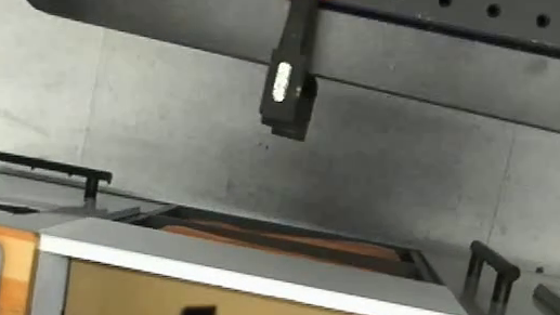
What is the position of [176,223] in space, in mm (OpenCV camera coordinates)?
(-129, 83, 991)

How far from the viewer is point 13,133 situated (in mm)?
1302

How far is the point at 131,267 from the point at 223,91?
2.089 ft

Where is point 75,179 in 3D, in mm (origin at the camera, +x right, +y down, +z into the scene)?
(-284, 32, 1120)

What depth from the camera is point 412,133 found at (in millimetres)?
1219

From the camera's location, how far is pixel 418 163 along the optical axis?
1.218 m

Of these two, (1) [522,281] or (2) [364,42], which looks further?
(1) [522,281]

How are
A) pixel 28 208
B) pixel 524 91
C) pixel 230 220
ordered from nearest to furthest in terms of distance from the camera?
pixel 524 91, pixel 28 208, pixel 230 220

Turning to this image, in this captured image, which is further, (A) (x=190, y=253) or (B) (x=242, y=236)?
(B) (x=242, y=236)

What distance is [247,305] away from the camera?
70.3 centimetres

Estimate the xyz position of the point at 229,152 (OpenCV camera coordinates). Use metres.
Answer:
(-0.079, -0.007, 1.257)

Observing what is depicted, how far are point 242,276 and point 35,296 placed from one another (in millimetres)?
176

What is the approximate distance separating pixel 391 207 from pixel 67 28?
1.892 feet

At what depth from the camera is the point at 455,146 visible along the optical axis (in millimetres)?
1210

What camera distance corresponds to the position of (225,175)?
1259 millimetres

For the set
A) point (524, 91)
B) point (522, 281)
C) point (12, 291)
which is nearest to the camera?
point (524, 91)

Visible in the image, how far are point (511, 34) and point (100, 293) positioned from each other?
45.7 centimetres

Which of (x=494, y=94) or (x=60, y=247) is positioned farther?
(x=60, y=247)

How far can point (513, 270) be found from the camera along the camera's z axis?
0.755m

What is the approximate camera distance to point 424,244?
1.218 metres

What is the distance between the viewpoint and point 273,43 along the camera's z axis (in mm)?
458

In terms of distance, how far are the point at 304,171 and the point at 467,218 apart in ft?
0.856

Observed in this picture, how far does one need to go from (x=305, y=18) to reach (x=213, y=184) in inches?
33.21
